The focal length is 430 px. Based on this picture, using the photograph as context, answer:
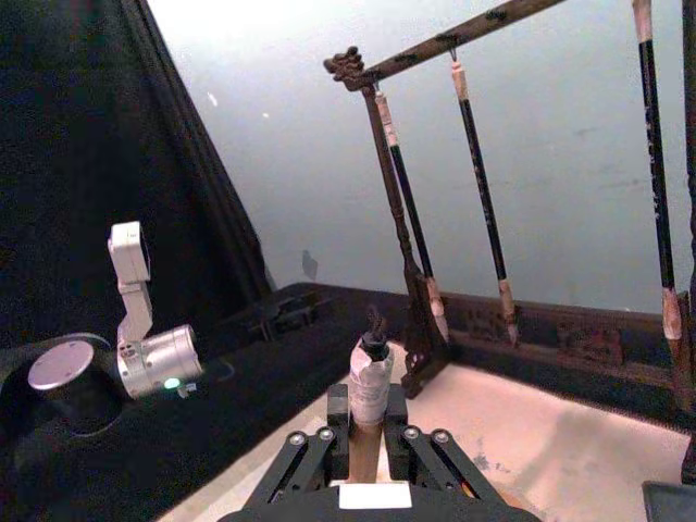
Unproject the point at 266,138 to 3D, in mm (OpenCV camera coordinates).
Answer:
(-158, -248, 863)

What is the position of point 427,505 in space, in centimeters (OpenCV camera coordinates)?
(1.8, 5.3, 9.2)

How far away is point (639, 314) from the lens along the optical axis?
31.2 centimetres

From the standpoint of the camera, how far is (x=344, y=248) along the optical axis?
83.6cm

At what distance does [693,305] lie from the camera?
277mm

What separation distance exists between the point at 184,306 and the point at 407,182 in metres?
0.764

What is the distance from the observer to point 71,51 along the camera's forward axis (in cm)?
87.3

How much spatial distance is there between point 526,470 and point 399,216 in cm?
25.4

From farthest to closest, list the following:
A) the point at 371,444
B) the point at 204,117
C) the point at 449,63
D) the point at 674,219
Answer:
the point at 204,117 → the point at 449,63 → the point at 674,219 → the point at 371,444

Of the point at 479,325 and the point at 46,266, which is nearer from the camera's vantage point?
the point at 479,325

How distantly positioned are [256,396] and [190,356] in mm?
187

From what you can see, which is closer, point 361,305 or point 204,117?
point 361,305

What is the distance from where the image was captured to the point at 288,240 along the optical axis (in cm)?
97.5

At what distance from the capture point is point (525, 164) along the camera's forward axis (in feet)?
1.633

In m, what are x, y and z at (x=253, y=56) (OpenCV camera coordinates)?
(-0.167, -0.376, 0.779)

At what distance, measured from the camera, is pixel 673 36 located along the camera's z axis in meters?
0.357

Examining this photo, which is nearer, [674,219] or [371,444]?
[371,444]

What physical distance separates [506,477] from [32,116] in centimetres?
99.0

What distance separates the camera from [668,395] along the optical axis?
0.360m

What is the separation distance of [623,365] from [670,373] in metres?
0.032

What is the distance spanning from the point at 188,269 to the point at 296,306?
637mm

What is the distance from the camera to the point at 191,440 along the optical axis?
54.4 cm

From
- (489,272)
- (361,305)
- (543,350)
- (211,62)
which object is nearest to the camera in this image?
(543,350)
